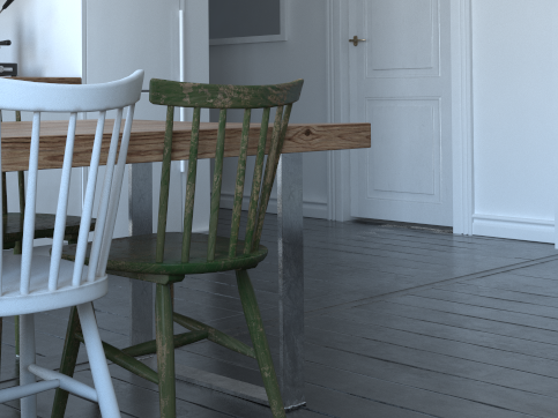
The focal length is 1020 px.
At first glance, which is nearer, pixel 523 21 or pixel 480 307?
pixel 480 307

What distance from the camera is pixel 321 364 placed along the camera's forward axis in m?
3.08

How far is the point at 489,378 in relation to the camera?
2954 millimetres

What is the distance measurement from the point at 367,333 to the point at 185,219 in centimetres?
148

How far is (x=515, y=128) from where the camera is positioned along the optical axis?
560 centimetres

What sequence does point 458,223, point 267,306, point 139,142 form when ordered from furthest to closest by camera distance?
point 458,223
point 267,306
point 139,142

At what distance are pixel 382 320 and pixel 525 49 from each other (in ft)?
7.96

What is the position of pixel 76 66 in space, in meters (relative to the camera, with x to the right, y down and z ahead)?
(-0.91, -0.64, 4.52)

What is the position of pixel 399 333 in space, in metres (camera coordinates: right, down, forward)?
(0.39, 0.40, 3.48)

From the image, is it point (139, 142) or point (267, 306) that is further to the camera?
point (267, 306)

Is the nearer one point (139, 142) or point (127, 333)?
point (139, 142)

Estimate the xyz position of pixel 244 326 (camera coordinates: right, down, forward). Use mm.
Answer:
(-121, 394, 3540)

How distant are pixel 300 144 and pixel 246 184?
464 cm

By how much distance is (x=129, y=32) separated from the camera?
15.3 ft

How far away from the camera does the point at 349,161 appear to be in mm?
6455

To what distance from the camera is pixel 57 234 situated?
71.2 inches

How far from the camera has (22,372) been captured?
2250mm

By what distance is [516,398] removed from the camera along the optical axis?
2.76m

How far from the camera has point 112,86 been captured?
1.81m

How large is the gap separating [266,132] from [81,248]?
0.54m

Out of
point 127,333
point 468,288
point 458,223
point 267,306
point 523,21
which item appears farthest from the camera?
point 458,223

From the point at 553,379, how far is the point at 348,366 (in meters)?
0.57

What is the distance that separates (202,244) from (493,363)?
113cm
